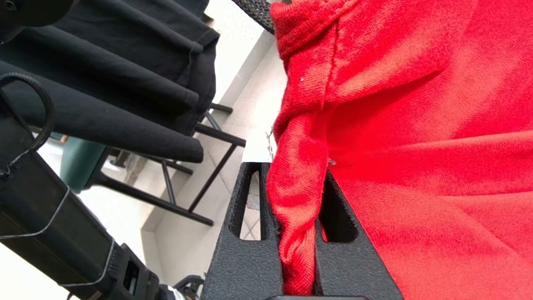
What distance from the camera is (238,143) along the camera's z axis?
1.247 m

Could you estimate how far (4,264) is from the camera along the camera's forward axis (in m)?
1.104

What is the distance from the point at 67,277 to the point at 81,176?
2.542ft

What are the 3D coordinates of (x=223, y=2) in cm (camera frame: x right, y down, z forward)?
(-18.8, -64.5, 137.9)

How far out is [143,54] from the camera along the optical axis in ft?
1.826

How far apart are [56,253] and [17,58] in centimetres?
29.9

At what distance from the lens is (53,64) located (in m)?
0.450

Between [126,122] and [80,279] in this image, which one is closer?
[80,279]

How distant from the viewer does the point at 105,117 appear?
18.30 inches

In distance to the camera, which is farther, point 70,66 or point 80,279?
point 70,66

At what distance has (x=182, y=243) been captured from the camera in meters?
1.534

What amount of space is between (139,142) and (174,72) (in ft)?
0.560

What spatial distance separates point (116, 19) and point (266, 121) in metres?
0.878

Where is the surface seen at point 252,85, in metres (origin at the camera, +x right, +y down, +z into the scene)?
(-0.072, -0.314, 1.554)

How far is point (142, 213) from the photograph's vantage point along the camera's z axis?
171.0 centimetres

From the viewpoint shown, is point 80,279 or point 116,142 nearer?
point 80,279

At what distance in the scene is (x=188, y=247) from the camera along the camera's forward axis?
1.476 m

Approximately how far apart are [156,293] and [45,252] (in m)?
0.226

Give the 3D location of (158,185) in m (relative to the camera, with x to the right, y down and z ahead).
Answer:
(-0.564, 0.186, 1.629)

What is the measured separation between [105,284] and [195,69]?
0.418 meters

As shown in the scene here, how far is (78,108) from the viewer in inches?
17.37
